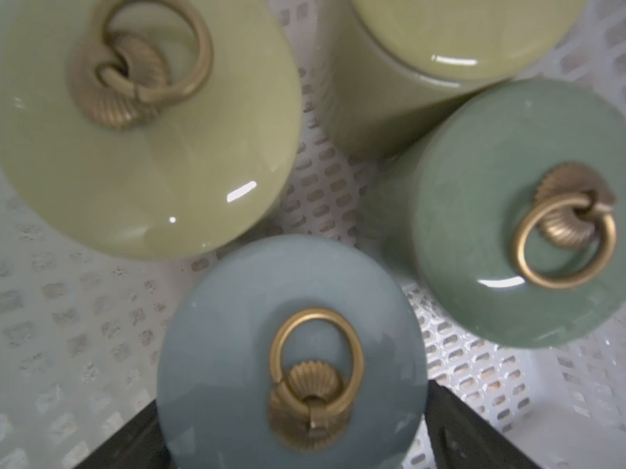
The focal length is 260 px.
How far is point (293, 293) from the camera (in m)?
0.074
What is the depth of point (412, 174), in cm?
9.1
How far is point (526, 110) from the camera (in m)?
0.076
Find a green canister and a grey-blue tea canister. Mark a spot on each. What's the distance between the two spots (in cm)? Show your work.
Green canister: at (512, 210), depth ≈ 7.6 cm
Grey-blue tea canister: at (293, 382), depth ≈ 6.7 cm
Gap in the image plane ≈ 7.6 cm
Depth gap = 7.6 - 6.7 = 0.9 cm
Total distance = √(gap in the image plane² + depth gap²) = √(7.6² + 0.9²) = 7.7 cm
